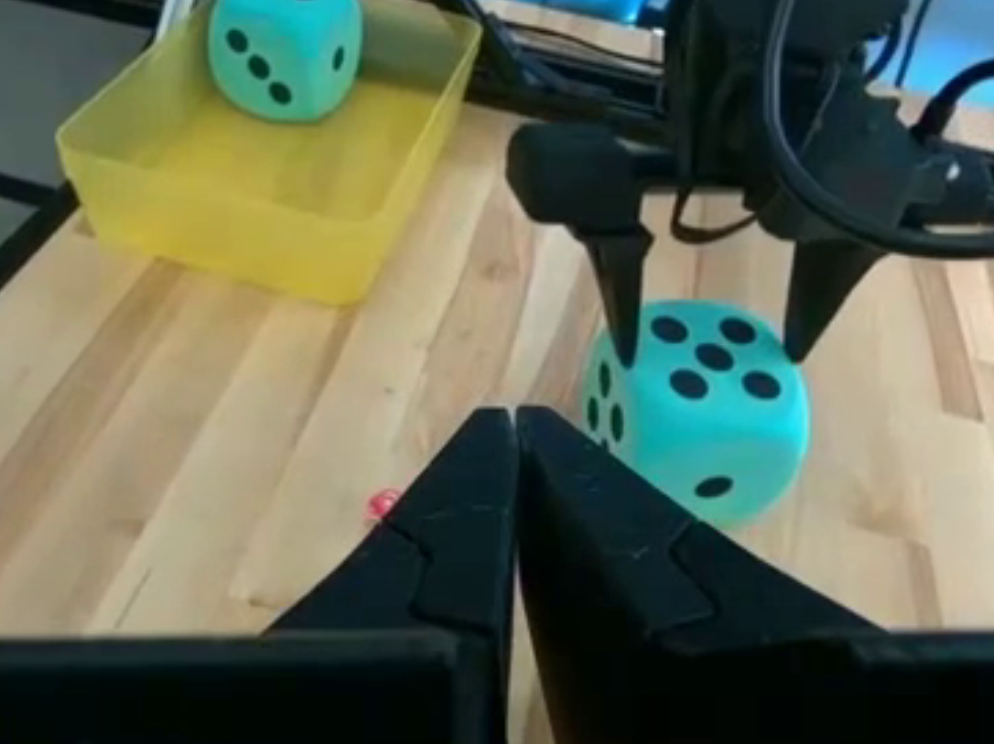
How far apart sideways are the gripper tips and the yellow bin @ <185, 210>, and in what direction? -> Left: 15.1 cm.
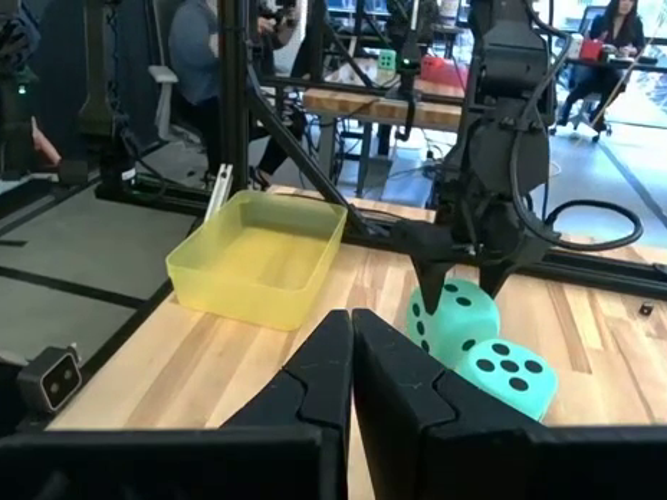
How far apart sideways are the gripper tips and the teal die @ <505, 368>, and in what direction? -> Right: 16.7 cm.
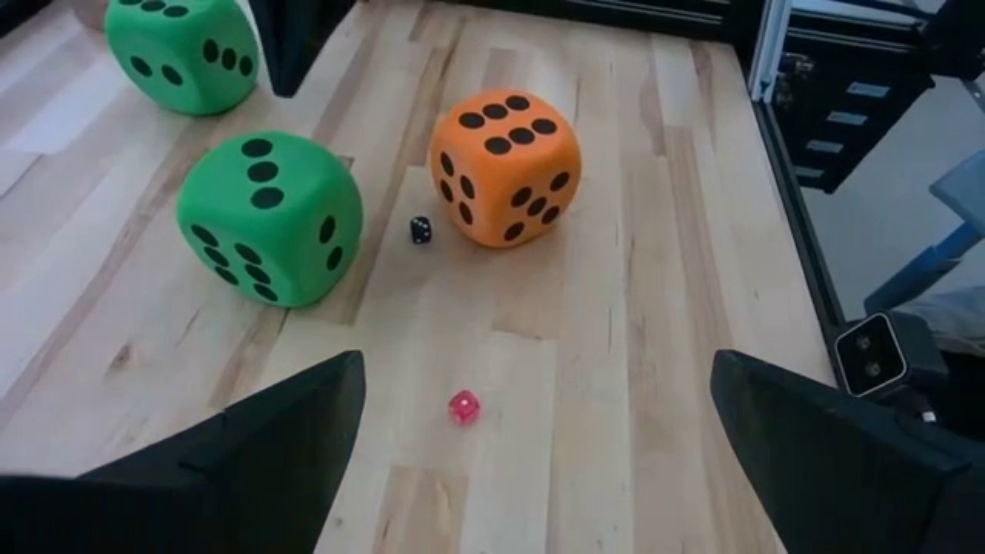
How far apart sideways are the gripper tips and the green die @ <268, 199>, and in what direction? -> Left: 13.2 cm.
